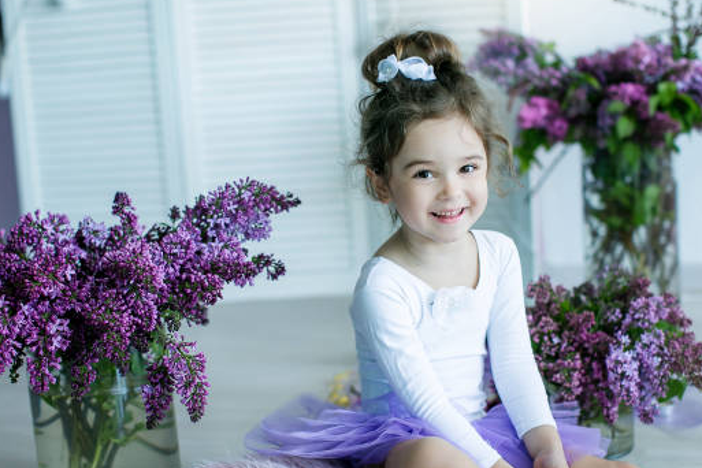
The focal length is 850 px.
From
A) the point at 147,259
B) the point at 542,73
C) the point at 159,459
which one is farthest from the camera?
the point at 542,73

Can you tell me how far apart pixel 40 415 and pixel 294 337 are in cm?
132

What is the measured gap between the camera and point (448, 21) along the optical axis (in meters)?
2.77

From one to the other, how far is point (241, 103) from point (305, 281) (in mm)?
653

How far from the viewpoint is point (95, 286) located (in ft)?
3.55

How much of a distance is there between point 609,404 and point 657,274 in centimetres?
88

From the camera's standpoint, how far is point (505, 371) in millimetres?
1322

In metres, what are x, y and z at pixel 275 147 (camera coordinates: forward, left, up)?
(2.93, 0.26, 0.30)

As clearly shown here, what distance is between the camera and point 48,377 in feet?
3.43

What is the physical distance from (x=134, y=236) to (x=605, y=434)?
2.94ft

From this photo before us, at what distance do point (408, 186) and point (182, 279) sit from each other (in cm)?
36

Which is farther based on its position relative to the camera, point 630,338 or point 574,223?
point 574,223

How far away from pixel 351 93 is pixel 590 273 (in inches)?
41.9

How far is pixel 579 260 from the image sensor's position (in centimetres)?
287

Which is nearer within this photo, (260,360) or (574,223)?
(260,360)

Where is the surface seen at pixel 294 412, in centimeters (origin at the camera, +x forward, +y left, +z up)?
(146, 10, -31)

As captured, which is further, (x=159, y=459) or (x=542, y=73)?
(x=542, y=73)

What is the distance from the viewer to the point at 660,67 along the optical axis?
6.68 feet

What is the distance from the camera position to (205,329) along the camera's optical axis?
2.66 metres

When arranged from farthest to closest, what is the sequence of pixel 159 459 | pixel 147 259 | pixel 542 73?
pixel 542 73 → pixel 159 459 → pixel 147 259

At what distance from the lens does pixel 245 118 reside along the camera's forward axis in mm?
2925

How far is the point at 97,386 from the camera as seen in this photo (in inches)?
45.9

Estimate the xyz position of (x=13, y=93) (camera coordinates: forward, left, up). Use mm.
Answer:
(2987, 1190, 494)
